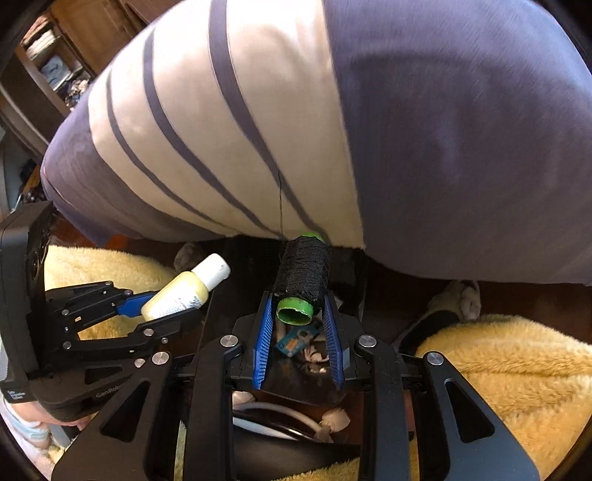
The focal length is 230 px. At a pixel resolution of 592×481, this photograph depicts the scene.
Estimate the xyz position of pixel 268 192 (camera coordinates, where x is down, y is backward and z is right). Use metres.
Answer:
(-0.035, -0.155, -0.018)

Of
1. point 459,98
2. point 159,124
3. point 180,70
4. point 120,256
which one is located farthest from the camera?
point 120,256

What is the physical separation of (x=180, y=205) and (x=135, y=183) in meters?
0.052

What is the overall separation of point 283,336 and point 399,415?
43.3 cm

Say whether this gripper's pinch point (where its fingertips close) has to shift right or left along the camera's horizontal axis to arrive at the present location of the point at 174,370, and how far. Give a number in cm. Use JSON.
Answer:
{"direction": "left", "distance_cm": 4.1}

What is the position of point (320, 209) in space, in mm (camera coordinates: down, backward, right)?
(-25, -167, 19)

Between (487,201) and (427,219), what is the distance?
0.043 metres

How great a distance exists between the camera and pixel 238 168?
0.130 m

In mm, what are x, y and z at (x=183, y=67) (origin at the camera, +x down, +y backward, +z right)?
(-86, -76, -55)

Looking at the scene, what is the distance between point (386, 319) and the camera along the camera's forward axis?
41.3 centimetres

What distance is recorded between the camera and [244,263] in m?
0.313

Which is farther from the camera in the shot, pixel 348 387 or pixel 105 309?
pixel 105 309

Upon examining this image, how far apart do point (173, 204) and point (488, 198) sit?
24.6 cm

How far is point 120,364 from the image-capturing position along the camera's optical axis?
0.085 metres

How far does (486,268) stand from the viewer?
0.156 metres

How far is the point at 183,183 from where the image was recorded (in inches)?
6.20

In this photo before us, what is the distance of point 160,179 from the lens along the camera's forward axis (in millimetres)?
153

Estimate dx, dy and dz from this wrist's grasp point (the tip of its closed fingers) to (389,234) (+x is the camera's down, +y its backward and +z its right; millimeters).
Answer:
(-44, -35, 72)

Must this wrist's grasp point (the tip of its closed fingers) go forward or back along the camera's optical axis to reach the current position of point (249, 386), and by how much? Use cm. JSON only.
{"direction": "back", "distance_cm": 6.8}

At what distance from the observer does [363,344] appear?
0.234 feet

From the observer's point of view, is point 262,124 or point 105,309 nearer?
point 262,124

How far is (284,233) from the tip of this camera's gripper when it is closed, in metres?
0.132

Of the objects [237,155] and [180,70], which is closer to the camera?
[180,70]

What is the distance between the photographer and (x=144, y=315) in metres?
0.139

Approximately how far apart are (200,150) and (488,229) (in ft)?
0.599

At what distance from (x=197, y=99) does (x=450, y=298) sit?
470mm

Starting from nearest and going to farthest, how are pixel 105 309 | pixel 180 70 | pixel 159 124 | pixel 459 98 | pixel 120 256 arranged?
1. pixel 459 98
2. pixel 180 70
3. pixel 159 124
4. pixel 105 309
5. pixel 120 256
